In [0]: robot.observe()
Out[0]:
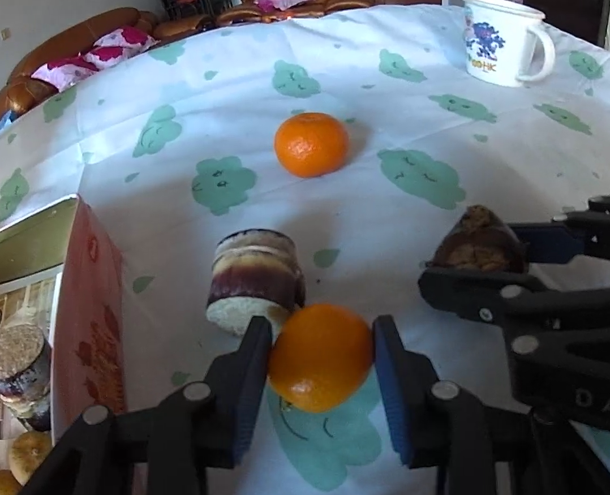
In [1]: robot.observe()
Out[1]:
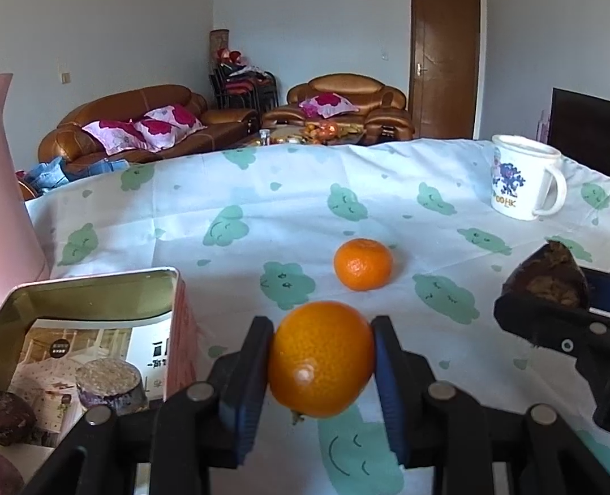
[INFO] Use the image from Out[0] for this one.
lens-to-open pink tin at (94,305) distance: 5.3 in.
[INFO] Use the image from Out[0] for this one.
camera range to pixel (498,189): 7.6 in.
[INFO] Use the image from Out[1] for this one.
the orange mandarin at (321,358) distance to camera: 3.8 in.
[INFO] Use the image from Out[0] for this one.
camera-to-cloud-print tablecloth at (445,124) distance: 9.8 in.
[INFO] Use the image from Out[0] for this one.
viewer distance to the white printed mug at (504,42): 10.7 in.
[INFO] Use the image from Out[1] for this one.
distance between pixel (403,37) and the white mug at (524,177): 162.8 in.
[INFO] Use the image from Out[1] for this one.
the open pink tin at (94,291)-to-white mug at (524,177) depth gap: 5.6 in.
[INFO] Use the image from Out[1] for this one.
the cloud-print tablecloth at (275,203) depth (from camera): 15.9 in.
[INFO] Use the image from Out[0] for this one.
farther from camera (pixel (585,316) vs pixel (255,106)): Pixel (255,106).
